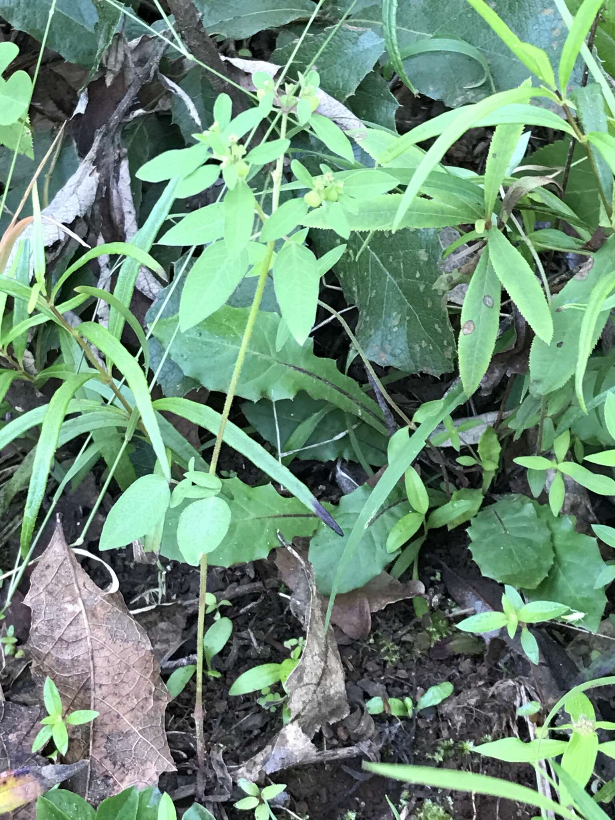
> Is the width of the small sprout at x=58, y=721 above 10 mm?
yes
> Is the width of the brown fallen leaf with veins at x=97, y=673 above 40 mm?
yes
